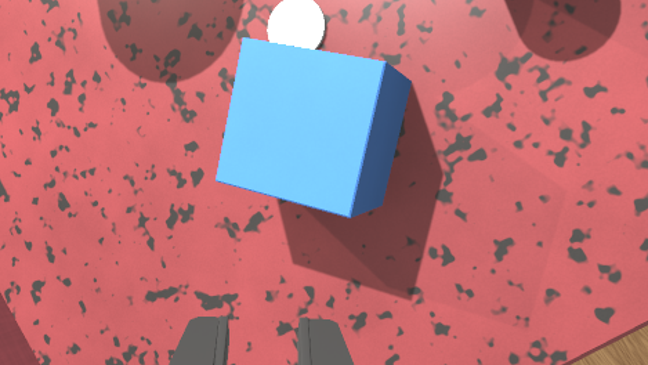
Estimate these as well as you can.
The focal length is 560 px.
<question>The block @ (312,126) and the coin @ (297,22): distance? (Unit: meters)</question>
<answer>approximately 0.07 meters</answer>
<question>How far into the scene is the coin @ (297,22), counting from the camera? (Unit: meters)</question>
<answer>approximately 0.22 meters</answer>
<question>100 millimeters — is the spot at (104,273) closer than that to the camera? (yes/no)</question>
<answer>no</answer>
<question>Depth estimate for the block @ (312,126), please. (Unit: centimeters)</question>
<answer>approximately 17 centimeters</answer>
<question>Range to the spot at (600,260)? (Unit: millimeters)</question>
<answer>approximately 193 millimeters</answer>
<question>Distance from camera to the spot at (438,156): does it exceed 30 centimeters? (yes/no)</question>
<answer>no</answer>
